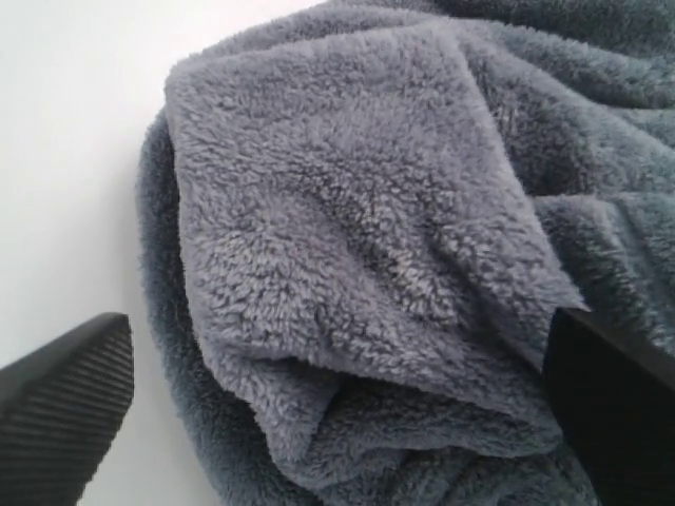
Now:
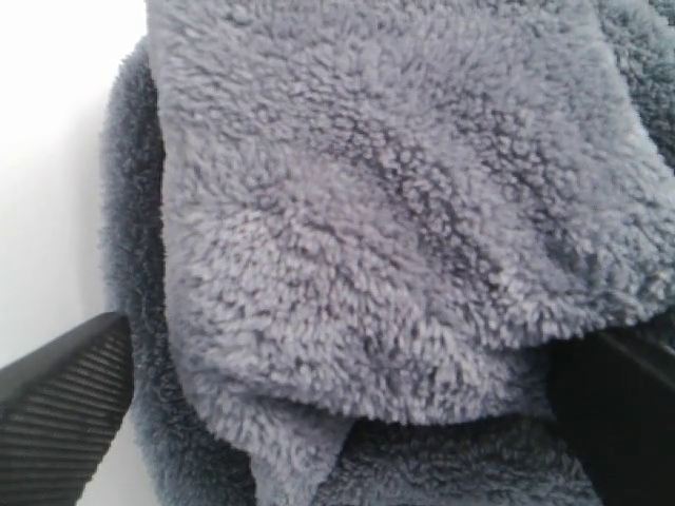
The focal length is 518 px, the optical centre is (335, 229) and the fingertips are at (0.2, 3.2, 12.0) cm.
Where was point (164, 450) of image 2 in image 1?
[199, 418]
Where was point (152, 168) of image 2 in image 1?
[174, 207]
